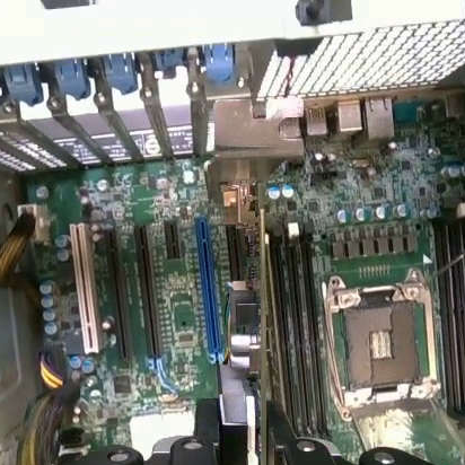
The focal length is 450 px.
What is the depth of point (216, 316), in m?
0.301
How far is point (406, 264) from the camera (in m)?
0.308
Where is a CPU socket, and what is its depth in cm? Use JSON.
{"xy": [376, 318], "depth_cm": 30.7}
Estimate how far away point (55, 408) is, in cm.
23.5
